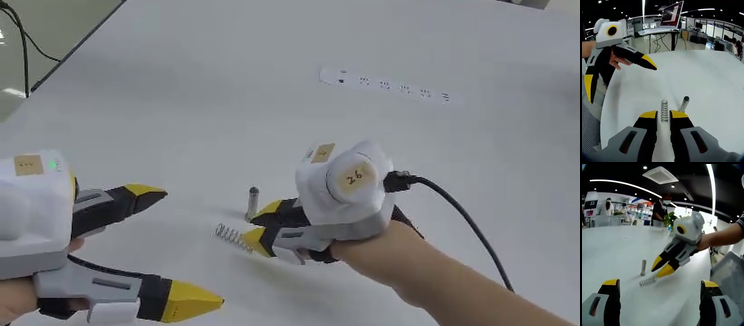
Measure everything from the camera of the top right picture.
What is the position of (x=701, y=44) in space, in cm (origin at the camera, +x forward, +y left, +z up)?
(375.3, -256.4, 241.6)

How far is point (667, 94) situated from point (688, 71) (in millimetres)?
146

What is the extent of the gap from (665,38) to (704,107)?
12.001 ft

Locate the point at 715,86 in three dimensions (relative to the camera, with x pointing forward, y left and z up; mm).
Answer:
(204, -185, -22)

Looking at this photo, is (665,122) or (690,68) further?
(690,68)

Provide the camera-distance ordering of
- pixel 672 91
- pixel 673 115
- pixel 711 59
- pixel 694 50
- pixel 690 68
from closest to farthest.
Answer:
pixel 673 115
pixel 672 91
pixel 690 68
pixel 711 59
pixel 694 50

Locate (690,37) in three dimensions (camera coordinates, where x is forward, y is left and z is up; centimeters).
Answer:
(371.5, -179.6, 273.2)

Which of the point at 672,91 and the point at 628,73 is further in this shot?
the point at 628,73

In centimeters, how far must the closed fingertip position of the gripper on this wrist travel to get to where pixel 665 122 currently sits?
3.2

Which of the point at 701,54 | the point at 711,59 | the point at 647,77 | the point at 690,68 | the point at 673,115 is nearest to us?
the point at 673,115

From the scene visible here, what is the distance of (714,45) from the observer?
331.5cm

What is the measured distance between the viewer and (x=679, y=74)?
0.851 feet

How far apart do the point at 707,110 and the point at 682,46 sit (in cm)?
357.3

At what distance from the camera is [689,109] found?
15.6cm

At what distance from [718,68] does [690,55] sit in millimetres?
192

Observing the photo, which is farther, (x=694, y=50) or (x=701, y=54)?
(x=694, y=50)

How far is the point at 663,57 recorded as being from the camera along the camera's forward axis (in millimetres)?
375

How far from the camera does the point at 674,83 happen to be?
225 mm

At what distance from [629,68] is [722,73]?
1.490ft

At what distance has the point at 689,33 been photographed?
3587mm

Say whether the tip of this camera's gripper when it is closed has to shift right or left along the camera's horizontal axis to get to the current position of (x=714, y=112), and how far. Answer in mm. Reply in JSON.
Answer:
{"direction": "right", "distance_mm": 136}

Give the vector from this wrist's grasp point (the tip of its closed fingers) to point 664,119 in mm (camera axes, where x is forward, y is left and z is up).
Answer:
(13, -2, -23)

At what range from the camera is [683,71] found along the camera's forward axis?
0.273 m

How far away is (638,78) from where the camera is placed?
25.2cm

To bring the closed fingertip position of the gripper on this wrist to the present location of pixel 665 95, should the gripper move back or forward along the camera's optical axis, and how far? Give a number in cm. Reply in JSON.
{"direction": "forward", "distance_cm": 6.6}

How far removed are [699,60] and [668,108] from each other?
327mm

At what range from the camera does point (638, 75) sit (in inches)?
10.33
